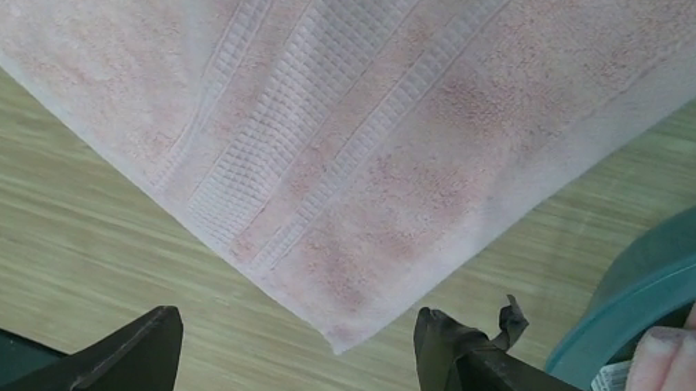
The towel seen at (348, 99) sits 99 millimetres from the gripper's fingertips.
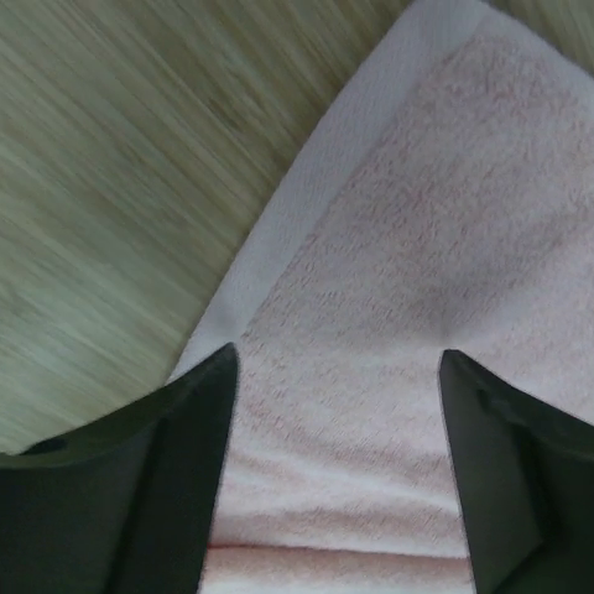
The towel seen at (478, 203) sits 60 millimetres from the gripper's fingertips.
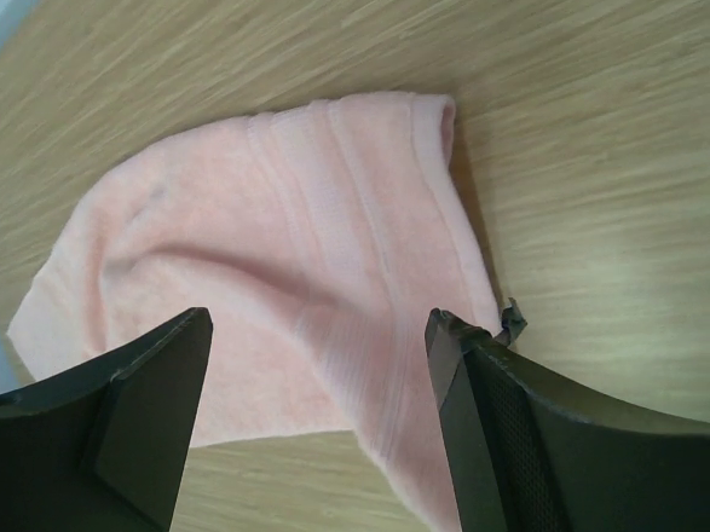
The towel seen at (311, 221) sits 174 millimetres from the gripper's fingertips.
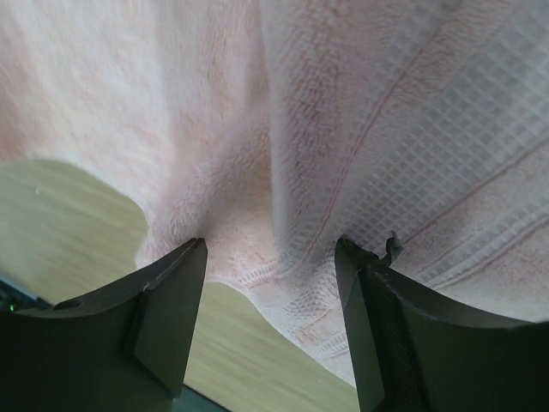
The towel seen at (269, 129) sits 51 millimetres from the gripper's fingertips.
